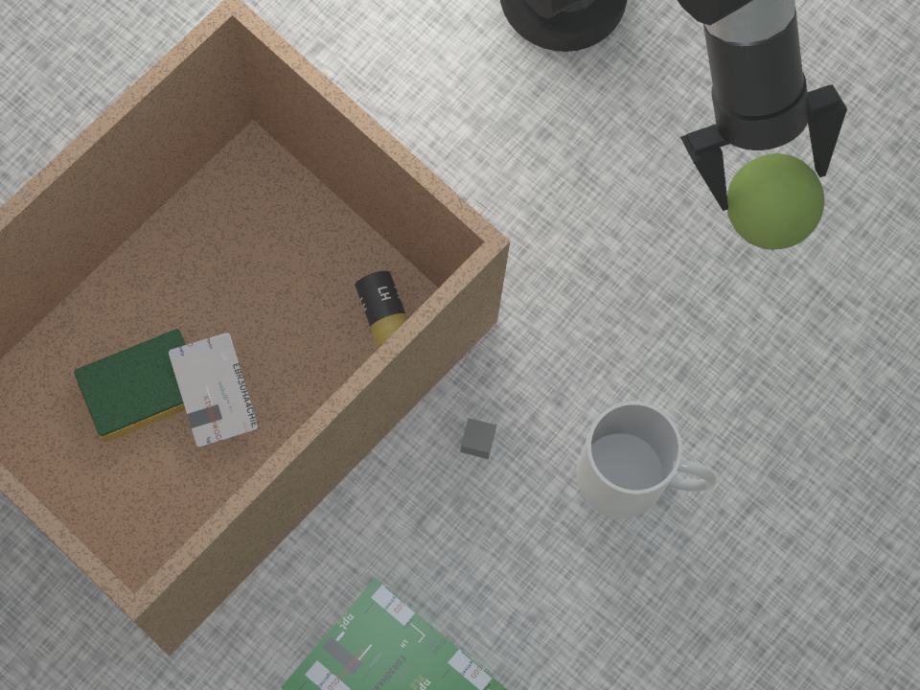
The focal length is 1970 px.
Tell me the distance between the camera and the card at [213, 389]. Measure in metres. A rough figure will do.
1.7
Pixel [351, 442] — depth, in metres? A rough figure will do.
1.6
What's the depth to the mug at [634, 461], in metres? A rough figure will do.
1.7
